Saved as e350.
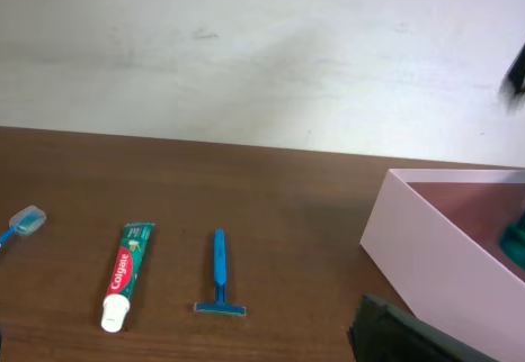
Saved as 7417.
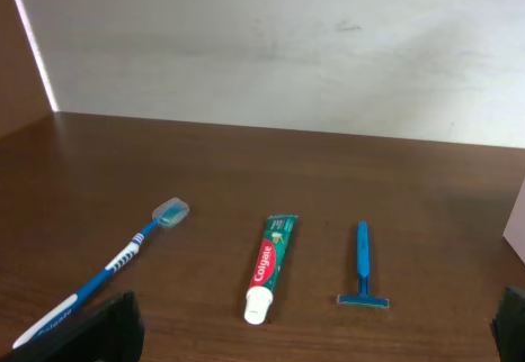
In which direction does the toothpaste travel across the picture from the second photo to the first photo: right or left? Left.
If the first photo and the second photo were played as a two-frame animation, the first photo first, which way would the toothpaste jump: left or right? Right.
